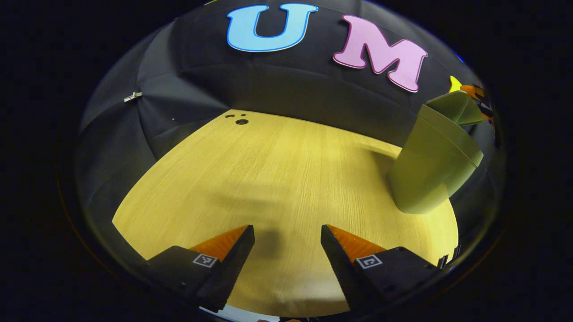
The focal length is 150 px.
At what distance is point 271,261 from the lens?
7.31 inches

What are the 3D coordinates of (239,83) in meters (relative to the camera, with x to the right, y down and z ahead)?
(-0.191, -0.386, 0.480)

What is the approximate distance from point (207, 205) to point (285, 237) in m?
0.169

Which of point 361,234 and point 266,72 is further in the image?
point 266,72

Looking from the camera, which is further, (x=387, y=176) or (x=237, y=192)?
(x=387, y=176)

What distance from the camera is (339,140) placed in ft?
1.670

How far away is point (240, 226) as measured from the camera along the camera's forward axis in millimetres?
232

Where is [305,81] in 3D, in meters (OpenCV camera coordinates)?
(0.073, -0.350, 0.436)

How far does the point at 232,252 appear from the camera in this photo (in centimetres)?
8.7

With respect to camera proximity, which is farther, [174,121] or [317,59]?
[174,121]

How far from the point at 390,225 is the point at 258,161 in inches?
15.29

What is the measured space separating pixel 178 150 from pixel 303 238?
45.8cm

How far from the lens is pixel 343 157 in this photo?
17.06 inches

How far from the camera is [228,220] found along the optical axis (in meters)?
0.238

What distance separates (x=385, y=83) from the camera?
1.128ft

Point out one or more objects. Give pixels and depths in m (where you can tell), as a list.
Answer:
- pale wood-grain desktop (268, 174): 0.343 m
- garbage bin (427, 172)

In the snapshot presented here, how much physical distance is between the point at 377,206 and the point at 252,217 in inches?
11.60

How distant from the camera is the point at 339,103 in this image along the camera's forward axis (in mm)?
479
